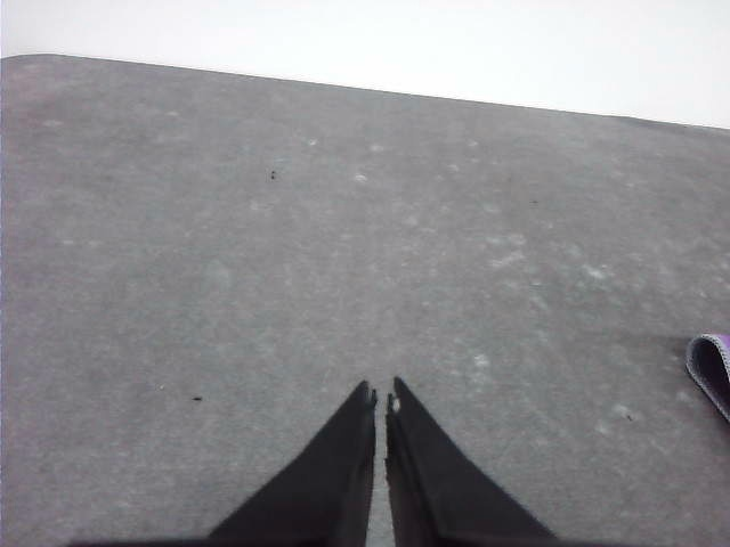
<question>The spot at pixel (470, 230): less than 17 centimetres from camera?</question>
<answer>no</answer>
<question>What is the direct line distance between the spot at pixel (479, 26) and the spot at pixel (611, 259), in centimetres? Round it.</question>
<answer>39</answer>
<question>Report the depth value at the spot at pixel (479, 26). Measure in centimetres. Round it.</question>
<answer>65</answer>
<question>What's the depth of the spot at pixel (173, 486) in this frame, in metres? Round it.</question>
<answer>0.21</answer>
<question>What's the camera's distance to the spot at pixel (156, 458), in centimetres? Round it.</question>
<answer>22</answer>
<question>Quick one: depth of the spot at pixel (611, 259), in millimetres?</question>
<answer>409</answer>
